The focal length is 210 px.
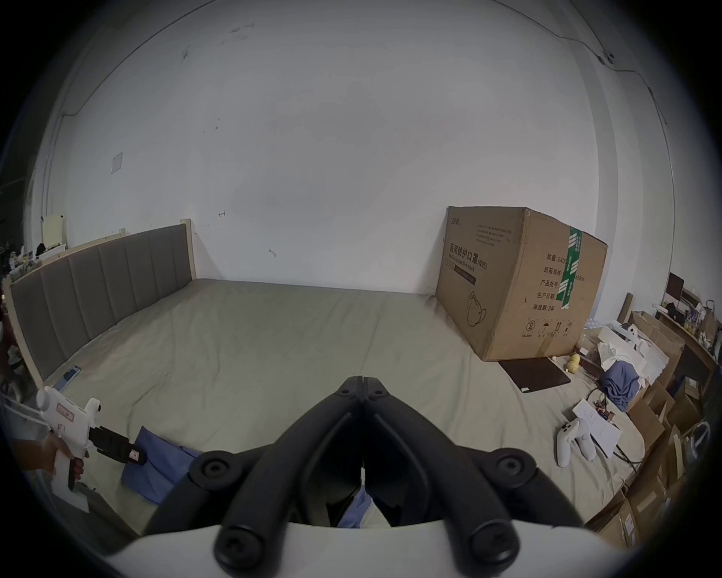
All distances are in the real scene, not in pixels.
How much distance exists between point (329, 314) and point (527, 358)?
792 mm

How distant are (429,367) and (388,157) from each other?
0.96 metres

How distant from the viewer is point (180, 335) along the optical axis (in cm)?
56.0

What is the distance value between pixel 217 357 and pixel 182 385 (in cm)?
14.2

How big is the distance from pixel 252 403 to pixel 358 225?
0.92 meters

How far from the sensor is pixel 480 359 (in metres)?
0.62

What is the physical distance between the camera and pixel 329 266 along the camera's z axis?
3.734 feet

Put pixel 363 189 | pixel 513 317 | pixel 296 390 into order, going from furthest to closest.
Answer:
pixel 363 189 > pixel 513 317 > pixel 296 390

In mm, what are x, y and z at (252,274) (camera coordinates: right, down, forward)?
(-632, -90, 1149)

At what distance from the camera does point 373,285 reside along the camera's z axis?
1176 millimetres

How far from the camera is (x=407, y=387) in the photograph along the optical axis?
1.630 ft

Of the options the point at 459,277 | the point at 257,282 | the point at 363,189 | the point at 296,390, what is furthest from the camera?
the point at 257,282

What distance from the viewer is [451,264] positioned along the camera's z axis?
38.58 inches

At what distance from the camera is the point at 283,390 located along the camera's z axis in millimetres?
450

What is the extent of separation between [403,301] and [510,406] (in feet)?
2.26

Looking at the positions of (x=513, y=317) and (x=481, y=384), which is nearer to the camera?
(x=481, y=384)

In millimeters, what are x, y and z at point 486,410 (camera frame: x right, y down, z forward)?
(307, 296, 411)

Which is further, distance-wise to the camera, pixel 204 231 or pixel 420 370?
pixel 204 231

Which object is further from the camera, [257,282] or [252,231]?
[257,282]

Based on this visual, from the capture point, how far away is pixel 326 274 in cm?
115.3

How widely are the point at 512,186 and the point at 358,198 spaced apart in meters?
0.91

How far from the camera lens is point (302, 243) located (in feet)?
3.59

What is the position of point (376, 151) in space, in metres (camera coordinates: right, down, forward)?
(0.077, -0.690, 0.928)
